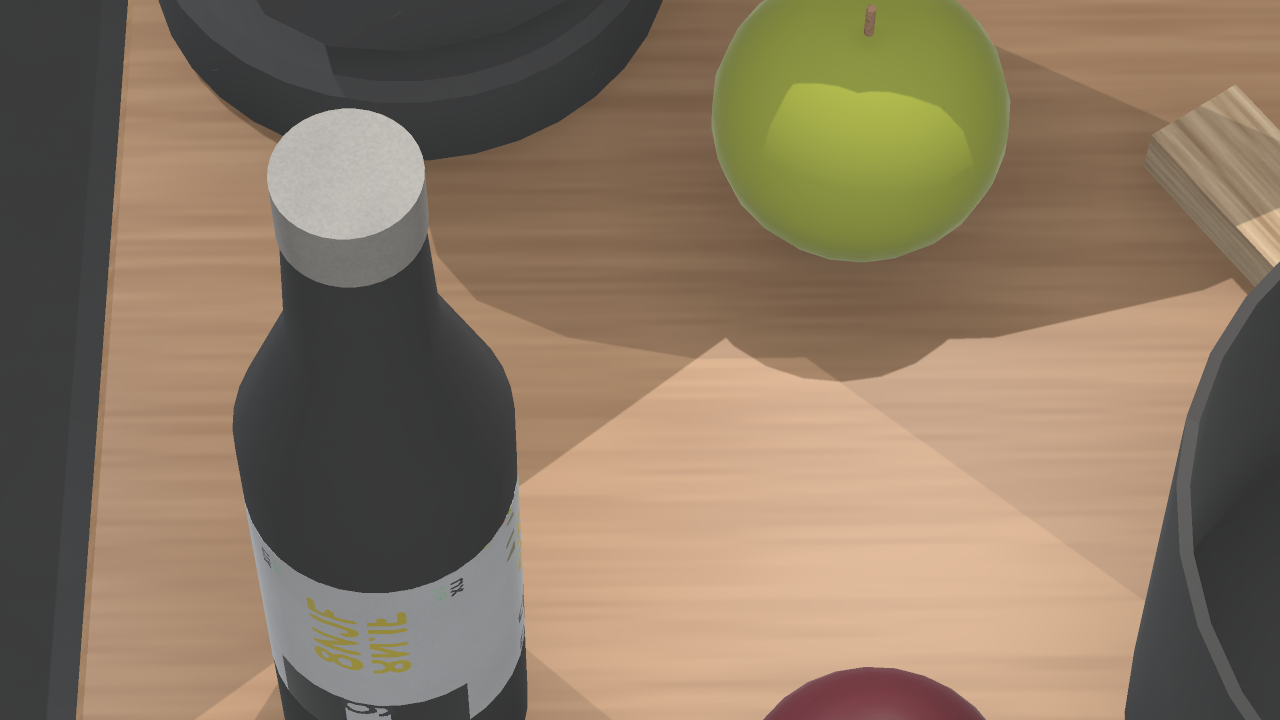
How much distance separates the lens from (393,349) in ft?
2.31

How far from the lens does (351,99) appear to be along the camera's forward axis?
3.048ft

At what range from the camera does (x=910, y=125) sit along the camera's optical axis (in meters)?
0.89

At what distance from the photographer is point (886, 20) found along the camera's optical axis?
894 mm

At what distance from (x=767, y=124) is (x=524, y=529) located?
0.391 ft

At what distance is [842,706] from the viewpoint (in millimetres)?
805

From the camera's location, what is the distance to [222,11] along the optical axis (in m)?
0.94

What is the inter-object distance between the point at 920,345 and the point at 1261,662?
12.3 centimetres

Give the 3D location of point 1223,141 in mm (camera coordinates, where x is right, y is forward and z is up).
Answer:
(155, 943, 58)

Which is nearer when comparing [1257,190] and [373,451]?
[373,451]

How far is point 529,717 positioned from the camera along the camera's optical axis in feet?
2.86

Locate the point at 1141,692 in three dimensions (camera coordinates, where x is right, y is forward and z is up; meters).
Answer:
(0.118, 0.837, -0.078)

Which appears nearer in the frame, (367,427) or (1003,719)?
(367,427)

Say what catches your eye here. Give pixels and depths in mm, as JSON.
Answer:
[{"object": "bottle", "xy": [378, 451], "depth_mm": 725}]

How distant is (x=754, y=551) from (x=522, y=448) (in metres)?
0.07

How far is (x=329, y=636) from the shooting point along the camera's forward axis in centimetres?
78.3

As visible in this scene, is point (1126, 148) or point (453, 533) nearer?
point (453, 533)

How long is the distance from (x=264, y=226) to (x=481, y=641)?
0.614 ft
